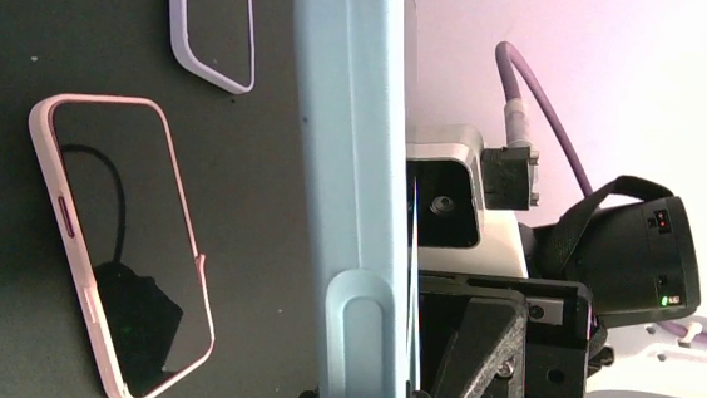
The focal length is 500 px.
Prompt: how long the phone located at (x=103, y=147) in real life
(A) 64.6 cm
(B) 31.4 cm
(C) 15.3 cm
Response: C

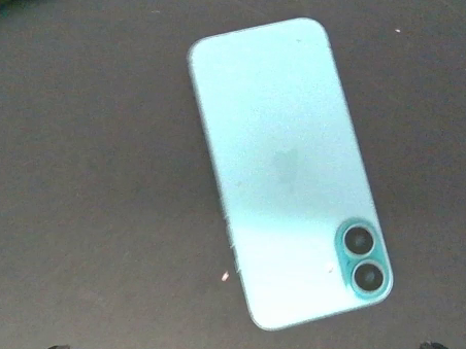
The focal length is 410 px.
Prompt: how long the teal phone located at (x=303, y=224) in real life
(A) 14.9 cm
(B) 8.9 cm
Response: A

